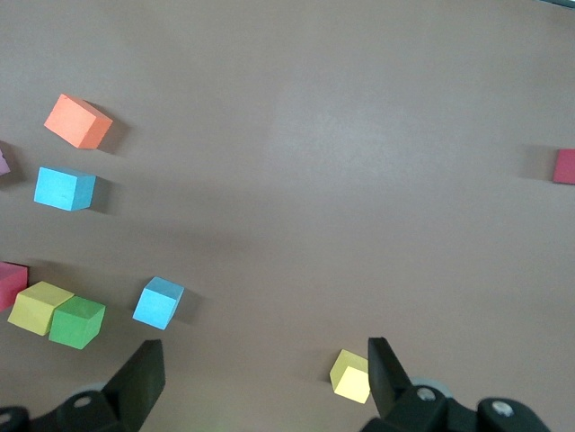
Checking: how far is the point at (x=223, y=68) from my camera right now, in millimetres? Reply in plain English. About 594 mm from the camera.
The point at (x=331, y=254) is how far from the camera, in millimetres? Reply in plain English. 652 mm from the camera.
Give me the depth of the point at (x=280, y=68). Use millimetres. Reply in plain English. Somewhere near 596 mm.
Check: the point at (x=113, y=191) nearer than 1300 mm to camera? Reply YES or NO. YES
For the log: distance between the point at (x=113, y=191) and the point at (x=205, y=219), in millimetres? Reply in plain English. Somewhere around 171 mm.
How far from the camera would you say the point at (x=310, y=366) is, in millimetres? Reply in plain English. Depth: 689 mm.
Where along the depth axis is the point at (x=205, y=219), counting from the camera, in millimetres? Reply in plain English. It's roughly 635 mm from the lens.
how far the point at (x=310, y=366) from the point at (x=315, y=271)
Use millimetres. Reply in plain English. ~198 mm
